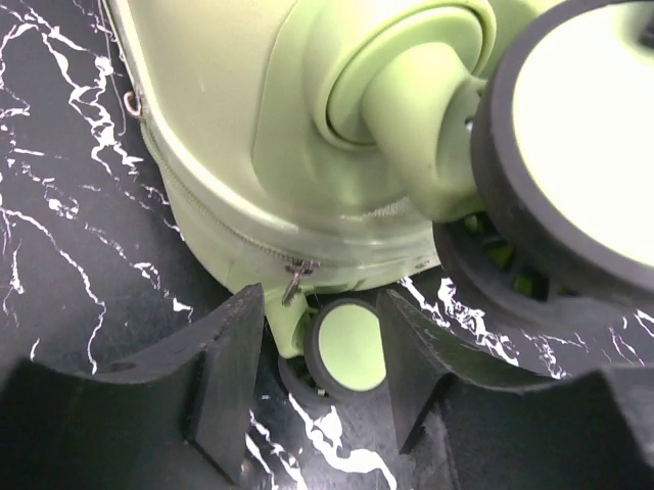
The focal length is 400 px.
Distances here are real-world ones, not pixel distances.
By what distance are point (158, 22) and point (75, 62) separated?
25.9cm

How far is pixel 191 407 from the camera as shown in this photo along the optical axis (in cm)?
6.5

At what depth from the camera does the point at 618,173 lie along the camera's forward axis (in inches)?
2.40

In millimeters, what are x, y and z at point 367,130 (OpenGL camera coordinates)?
(10, 30, -102)

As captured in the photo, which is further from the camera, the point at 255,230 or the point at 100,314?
the point at 100,314

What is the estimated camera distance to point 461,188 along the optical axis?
0.082 metres

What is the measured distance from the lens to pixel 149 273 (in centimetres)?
25.1

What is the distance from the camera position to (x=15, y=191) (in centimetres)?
25.0

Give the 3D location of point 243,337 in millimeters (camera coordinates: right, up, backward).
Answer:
(-23, -24, -107)

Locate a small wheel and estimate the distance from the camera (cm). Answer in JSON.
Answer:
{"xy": [347, 347], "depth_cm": 21.1}

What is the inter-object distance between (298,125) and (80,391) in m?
0.081

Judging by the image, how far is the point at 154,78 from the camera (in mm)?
128

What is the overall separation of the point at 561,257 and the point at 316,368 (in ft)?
0.516

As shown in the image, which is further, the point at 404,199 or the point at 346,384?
the point at 346,384

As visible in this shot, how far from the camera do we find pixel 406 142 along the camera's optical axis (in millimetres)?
86

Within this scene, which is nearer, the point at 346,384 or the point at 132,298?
the point at 346,384

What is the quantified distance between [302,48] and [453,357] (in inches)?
2.97

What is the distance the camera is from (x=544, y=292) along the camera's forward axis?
0.092 m
